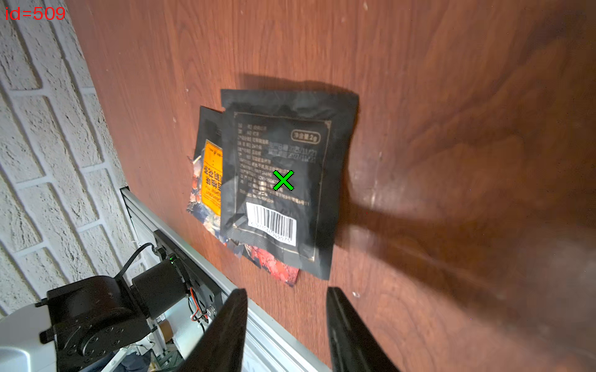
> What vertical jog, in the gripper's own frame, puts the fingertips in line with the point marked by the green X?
4.0 centimetres up
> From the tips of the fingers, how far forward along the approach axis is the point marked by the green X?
3.7 centimetres
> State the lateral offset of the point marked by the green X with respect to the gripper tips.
0.4 centimetres left
